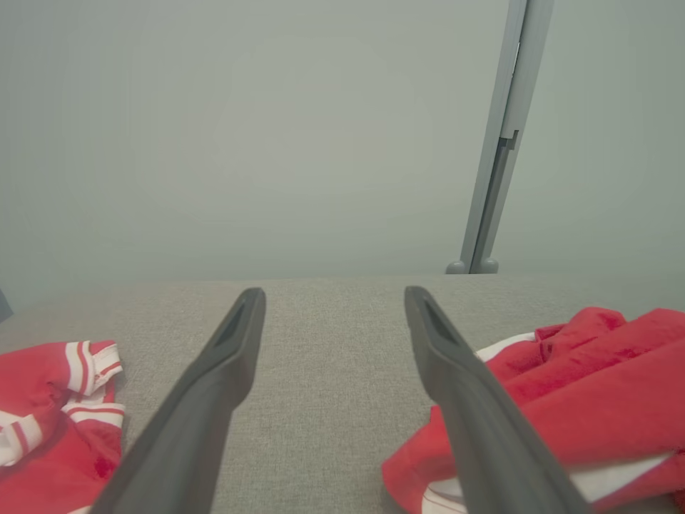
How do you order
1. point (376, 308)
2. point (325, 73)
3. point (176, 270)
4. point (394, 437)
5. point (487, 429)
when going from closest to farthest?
point (487, 429) → point (394, 437) → point (376, 308) → point (325, 73) → point (176, 270)

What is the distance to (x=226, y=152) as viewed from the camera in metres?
0.615

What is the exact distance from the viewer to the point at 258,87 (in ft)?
1.894

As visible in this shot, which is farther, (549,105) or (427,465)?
(549,105)

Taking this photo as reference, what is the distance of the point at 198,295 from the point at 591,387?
365mm

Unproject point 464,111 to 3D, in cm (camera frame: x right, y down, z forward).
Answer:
(21.4, -25.4, 62.1)

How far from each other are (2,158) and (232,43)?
0.439 m

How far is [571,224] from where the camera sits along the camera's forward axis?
73.8cm

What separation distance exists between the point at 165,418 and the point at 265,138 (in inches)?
23.84

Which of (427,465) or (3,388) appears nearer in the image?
(427,465)

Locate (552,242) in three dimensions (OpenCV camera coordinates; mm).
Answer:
(458, -32, 756)

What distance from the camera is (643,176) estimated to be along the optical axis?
2.277 ft

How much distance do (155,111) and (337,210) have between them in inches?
13.71

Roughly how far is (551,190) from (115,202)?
83.3 centimetres

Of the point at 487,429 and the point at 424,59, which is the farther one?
the point at 424,59

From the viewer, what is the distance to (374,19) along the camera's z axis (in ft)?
1.806

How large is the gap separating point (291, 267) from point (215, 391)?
0.656 m

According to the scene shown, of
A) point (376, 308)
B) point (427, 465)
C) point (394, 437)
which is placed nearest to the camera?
point (427, 465)

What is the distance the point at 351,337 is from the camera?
316 millimetres

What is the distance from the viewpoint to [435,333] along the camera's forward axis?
0.275ft

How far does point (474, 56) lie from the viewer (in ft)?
1.917

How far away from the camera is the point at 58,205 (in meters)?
0.620

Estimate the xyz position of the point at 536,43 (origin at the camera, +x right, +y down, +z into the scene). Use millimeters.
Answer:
(324, -356, 586)
